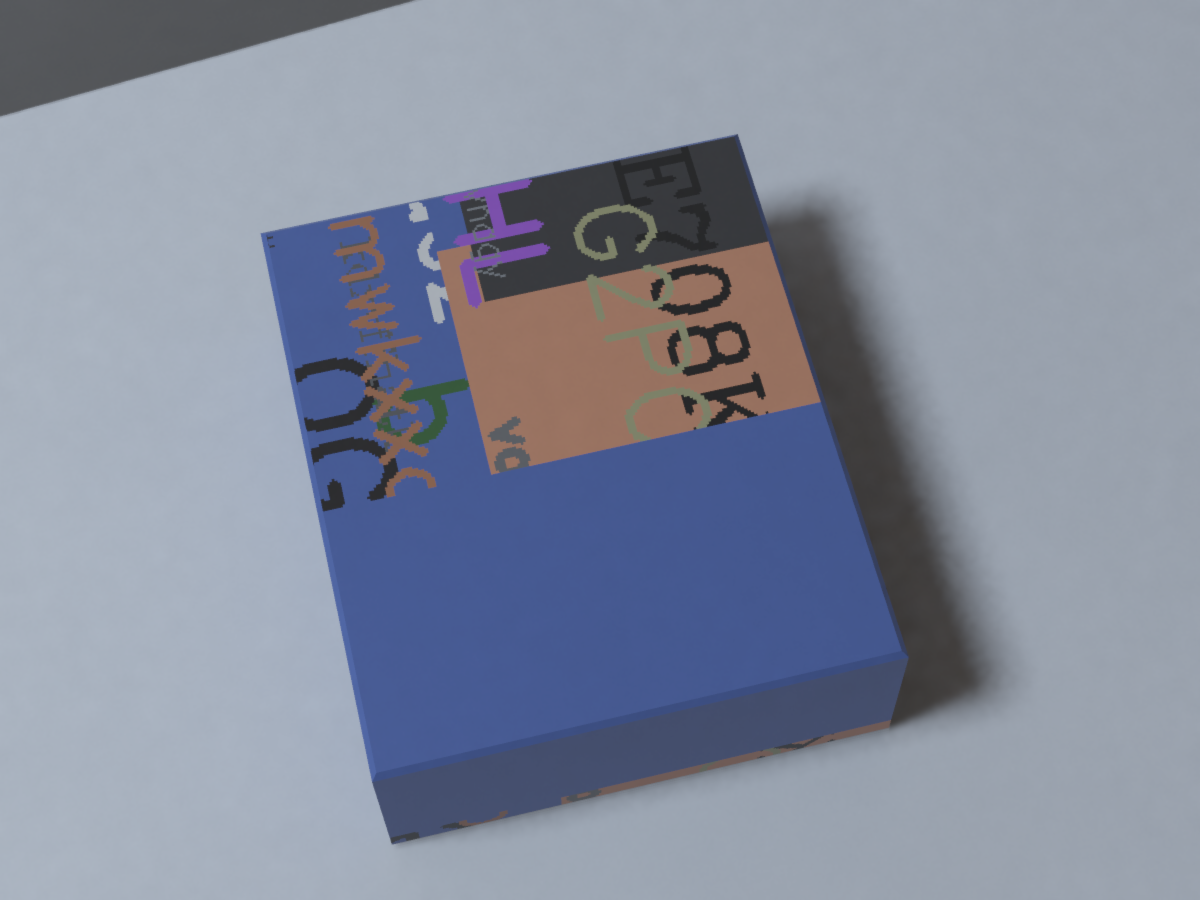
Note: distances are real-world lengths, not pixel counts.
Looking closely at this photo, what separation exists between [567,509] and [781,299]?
44 millimetres

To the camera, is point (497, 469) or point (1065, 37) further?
point (1065, 37)

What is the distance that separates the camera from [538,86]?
1.213 ft

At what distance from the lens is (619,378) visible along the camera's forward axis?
312mm

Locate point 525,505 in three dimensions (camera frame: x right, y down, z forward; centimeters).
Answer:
(-1.0, 0.7, 30.4)

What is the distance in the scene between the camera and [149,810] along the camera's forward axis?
314 mm

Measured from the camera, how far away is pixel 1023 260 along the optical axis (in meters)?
0.35

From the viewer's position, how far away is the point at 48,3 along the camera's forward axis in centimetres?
82.0

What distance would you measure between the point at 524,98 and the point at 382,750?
0.13 meters

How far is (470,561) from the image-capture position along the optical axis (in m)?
0.30

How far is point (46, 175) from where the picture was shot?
0.36m

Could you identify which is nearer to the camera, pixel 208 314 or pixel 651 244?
pixel 651 244

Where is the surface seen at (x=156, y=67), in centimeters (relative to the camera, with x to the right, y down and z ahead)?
(-17.1, -14.7, 87.0)

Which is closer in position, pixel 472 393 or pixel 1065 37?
pixel 472 393

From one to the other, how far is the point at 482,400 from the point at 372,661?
0.04 metres

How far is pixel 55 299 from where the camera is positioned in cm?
35.2

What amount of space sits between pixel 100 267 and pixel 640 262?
0.09 meters
